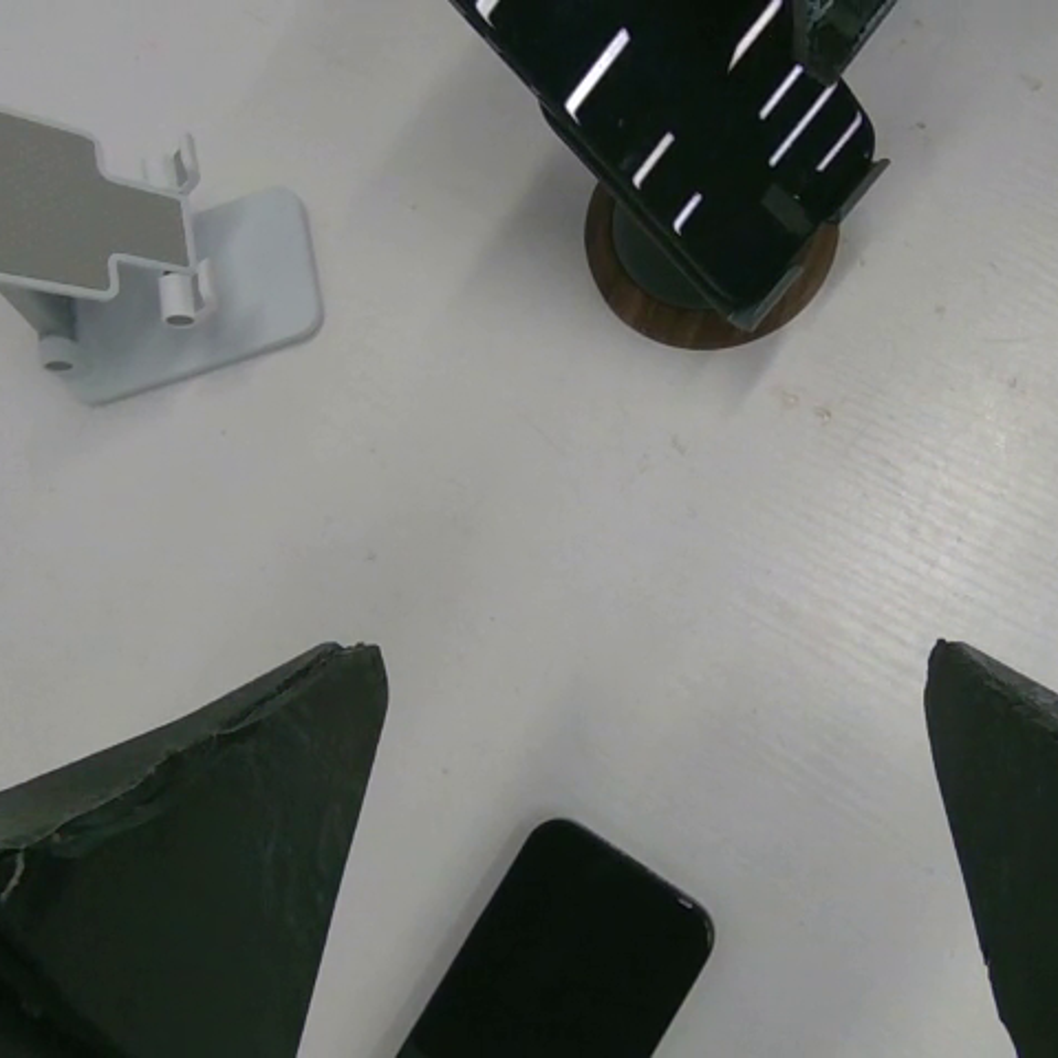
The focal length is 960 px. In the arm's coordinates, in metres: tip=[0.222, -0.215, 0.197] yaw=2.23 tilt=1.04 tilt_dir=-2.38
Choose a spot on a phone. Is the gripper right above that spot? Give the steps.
Phone: pixel (571, 979)
Going straight down, the gripper lands at: (751, 673)
Error right in the image ~ -0.059 m
Error up in the image ~ -0.099 m
Image right, in the arm's axes = (cos(yaw), sin(yaw)) = (cos(2.23), sin(2.23)) = (-0.612, 0.790)
Image up, in the arm's axes = (-sin(yaw), cos(yaw)) = (-0.790, -0.612)
Move = error right * image right + error up * image up = -0.059 * (-0.612, 0.790) + (-0.099) * (-0.790, -0.612) = (0.114, 0.014) m
New position = tip + move = (0.222, -0.215) + (0.114, 0.014) = (0.336, -0.201) m
Length of the move = sqrt(0.114**2 + 0.014**2) = 0.115 m
Lined up (within 0.02 m)? 0.115 >= 0.02, so no
